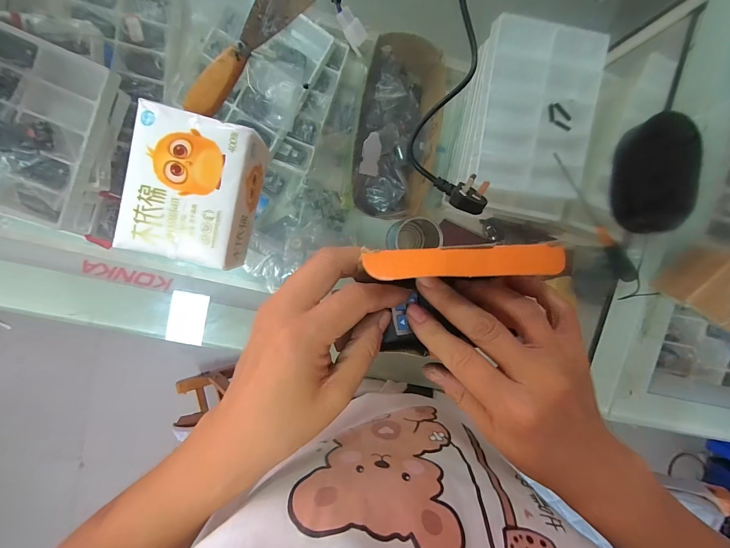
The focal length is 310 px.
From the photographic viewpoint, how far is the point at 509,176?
1.634ft

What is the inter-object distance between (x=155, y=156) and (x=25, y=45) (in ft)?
1.382

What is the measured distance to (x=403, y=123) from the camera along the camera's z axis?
0.575 m

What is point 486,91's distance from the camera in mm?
462

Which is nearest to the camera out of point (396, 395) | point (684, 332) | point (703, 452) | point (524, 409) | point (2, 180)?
point (524, 409)

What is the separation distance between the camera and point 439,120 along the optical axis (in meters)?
0.543

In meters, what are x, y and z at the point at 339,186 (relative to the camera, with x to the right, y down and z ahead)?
(-0.051, -0.180, 0.630)

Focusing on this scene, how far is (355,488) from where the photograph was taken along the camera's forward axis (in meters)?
0.169

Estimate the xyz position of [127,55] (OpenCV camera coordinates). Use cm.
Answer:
(-40.5, -37.3, 52.5)

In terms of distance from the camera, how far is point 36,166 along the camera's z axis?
1.386 ft

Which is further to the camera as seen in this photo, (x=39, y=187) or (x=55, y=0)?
(x=55, y=0)

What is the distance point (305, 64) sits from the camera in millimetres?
516

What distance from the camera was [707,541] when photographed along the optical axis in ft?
0.596

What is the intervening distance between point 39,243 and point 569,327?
88.9cm

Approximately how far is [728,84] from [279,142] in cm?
62.0

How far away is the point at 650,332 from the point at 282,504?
18.40 inches

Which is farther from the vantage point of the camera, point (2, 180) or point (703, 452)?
point (703, 452)

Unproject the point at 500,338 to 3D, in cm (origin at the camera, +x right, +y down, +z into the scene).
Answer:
(7.3, 3.5, 16.6)

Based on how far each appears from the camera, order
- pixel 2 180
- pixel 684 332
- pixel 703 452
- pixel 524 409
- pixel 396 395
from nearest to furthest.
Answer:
pixel 524 409
pixel 396 395
pixel 2 180
pixel 684 332
pixel 703 452

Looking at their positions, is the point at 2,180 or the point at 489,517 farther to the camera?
the point at 2,180

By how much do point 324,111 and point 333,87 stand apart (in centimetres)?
4.6

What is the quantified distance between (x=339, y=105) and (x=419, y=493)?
0.602 metres

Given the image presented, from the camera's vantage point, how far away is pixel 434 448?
0.684ft
